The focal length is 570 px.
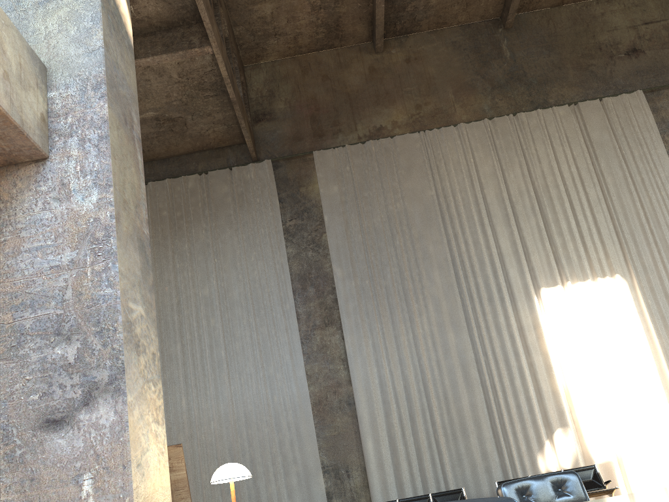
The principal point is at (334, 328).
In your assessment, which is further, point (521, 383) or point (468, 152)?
point (468, 152)

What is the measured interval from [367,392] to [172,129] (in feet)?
23.6

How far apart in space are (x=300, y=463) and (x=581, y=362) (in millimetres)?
5958

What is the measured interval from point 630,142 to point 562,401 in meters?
6.16

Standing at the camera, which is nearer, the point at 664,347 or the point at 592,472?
the point at 592,472

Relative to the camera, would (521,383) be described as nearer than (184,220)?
Yes

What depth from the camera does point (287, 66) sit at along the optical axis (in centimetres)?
1415

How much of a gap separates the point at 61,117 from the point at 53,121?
0.06 metres

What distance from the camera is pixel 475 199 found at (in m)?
12.6

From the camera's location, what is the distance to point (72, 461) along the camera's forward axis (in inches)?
122

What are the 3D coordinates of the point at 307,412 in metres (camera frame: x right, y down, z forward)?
(-0.55, 1.69, 11.57)

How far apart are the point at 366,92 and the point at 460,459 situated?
28.9ft

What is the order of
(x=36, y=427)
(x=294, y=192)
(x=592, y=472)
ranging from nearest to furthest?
(x=36, y=427), (x=592, y=472), (x=294, y=192)

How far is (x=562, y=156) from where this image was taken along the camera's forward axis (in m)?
12.8

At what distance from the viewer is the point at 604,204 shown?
12.4 meters

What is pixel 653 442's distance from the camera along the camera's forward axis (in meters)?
10.9

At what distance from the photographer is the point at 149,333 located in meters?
3.76

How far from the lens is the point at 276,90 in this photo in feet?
45.9

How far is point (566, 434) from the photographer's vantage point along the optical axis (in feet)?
36.4

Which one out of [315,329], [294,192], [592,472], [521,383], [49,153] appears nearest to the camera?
[49,153]

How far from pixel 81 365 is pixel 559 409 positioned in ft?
32.8

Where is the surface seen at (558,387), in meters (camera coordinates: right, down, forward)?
(4.44, 1.16, 11.35)

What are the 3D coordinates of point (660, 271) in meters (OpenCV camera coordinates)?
(6.75, -1.18, 11.88)
